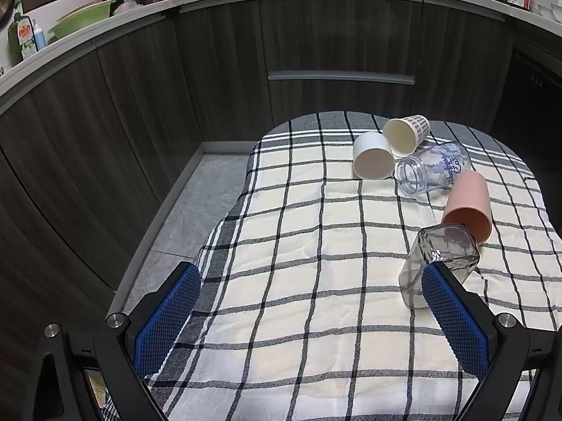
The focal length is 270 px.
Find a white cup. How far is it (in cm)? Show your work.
Pixel: (373, 162)
Edge pixels: (373, 131), (373, 179)
Apparent span = 179 − 131 = 48 px
Actual span ≈ 8.0 cm
Distance from the camera = focal length × actual span ÷ apparent span = 270 × 8.0 ÷ 48 = 45.0 cm
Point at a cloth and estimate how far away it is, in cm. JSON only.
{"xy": [300, 351], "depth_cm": 24.6}
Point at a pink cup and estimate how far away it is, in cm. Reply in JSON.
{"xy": [473, 205], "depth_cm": 29.7}
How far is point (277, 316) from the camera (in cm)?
27.7
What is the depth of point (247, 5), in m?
0.809
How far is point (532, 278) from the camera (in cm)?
27.5
